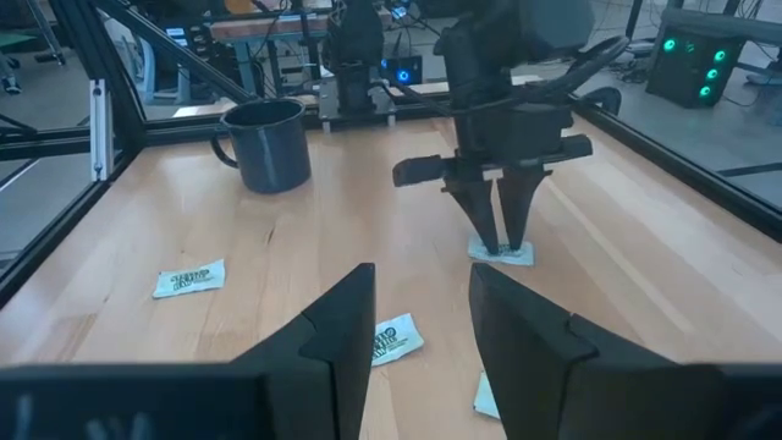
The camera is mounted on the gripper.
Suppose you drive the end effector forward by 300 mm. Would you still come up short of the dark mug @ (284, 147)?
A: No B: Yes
B
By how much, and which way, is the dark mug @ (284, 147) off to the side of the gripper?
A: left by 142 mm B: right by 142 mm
A
